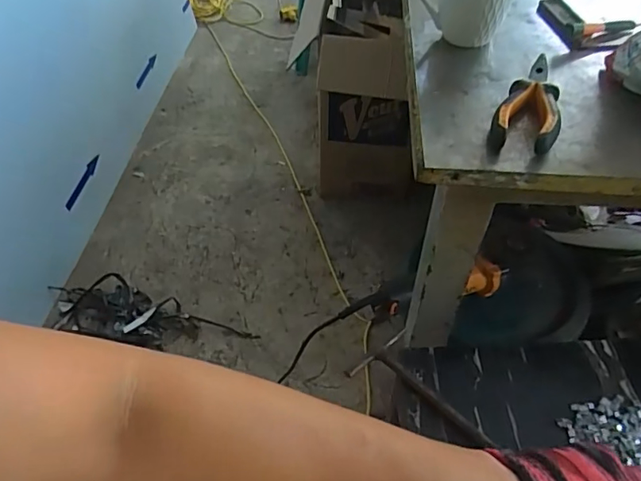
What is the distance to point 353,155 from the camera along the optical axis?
139.7cm

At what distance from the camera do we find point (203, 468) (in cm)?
29.0

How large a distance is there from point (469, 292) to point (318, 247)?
1.965 ft

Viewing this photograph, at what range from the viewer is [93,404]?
25.9 cm

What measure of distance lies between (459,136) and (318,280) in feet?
2.894

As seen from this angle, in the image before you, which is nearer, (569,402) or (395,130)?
(569,402)

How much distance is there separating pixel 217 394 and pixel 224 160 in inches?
55.20

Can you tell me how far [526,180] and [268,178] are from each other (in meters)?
1.170

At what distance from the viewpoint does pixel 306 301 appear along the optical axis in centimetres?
126.9

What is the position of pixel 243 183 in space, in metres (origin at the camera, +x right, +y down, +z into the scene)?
(-0.234, -0.173, 1.536)

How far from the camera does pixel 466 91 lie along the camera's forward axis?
515 millimetres

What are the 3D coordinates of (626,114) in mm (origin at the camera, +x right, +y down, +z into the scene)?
(309, -127, 525)

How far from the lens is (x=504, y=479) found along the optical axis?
319 millimetres

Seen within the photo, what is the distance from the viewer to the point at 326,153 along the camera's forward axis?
4.627 feet

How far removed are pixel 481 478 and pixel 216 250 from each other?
1.140m

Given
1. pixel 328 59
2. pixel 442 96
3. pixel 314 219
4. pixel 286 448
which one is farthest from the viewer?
pixel 314 219

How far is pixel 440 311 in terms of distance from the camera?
0.643 metres

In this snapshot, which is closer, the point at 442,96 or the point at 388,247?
the point at 442,96

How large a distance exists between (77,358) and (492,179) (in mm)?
338

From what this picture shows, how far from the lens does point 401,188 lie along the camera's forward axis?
1.431m

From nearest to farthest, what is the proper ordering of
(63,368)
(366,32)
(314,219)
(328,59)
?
(63,368)
(328,59)
(366,32)
(314,219)

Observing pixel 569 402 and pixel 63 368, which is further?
pixel 569 402

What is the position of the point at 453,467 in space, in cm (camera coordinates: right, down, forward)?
(8.2, 14.1, 31.6)
